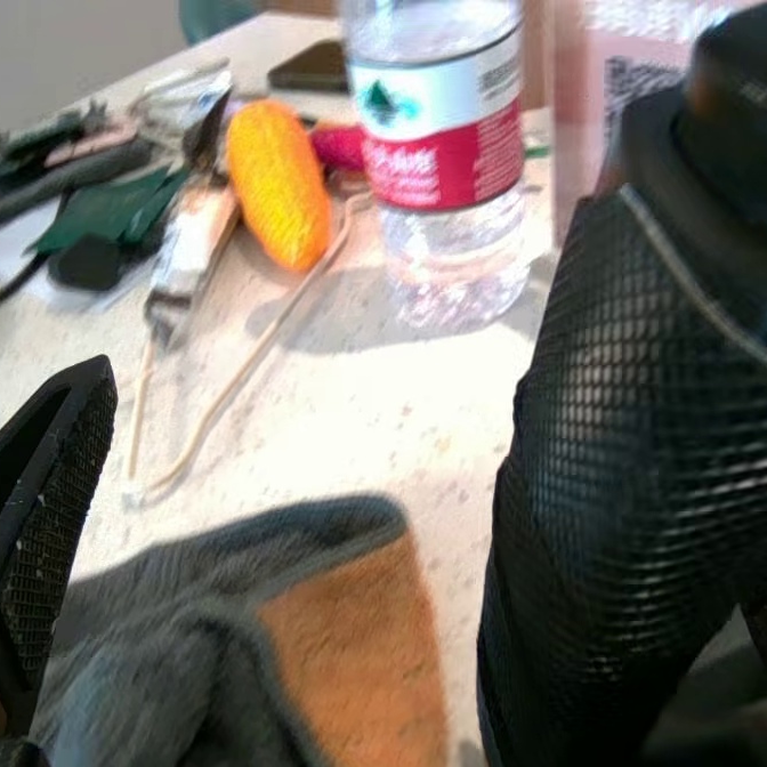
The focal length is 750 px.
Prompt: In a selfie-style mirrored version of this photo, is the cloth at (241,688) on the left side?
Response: no

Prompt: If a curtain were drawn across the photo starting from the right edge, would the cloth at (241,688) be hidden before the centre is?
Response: no

